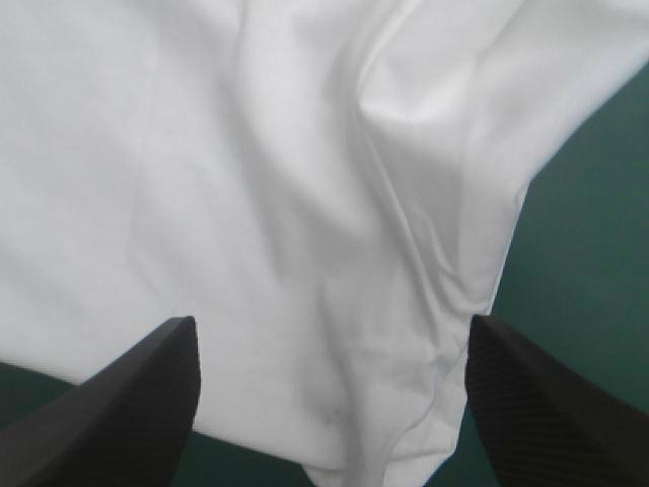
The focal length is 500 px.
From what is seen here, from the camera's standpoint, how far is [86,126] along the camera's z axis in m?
0.21

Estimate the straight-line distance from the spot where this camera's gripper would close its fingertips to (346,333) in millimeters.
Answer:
62

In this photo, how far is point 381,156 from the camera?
0.16m

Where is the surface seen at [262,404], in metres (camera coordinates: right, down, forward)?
(-0.025, 0.075, 0.206)

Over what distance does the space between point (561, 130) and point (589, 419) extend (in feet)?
0.32

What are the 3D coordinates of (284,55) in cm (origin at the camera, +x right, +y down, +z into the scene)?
(-1.5, -6.3, 19.2)

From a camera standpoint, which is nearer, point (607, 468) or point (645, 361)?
point (607, 468)

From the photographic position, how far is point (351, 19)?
18.4 cm

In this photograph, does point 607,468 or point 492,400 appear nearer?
point 607,468

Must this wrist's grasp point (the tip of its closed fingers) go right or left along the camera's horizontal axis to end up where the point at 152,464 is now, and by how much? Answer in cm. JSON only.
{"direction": "left", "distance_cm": 3.4}

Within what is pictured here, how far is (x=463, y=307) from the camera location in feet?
0.53

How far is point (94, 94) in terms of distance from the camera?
210mm

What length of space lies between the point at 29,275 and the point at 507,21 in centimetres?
21.8

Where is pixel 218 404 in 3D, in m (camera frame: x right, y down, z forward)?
(-0.043, 0.076, 0.208)

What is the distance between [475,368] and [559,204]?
96 millimetres

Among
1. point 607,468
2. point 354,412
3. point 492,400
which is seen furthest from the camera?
point 354,412

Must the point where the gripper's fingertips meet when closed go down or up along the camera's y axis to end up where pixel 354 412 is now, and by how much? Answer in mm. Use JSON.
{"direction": "down", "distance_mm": 35}

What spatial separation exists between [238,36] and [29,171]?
4.27 inches

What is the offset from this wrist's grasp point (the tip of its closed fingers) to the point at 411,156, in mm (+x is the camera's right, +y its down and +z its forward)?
(26, -52, 32)

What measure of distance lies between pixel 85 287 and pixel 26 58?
100 mm

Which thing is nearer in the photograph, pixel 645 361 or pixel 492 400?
pixel 492 400

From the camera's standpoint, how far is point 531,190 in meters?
0.19

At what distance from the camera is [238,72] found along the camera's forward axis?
7.76 inches

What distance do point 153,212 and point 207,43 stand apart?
0.237 ft

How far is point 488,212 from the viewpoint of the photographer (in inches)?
5.64

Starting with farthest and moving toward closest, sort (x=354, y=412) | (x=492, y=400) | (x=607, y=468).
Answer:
(x=354, y=412) → (x=492, y=400) → (x=607, y=468)

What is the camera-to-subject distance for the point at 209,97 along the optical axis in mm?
202
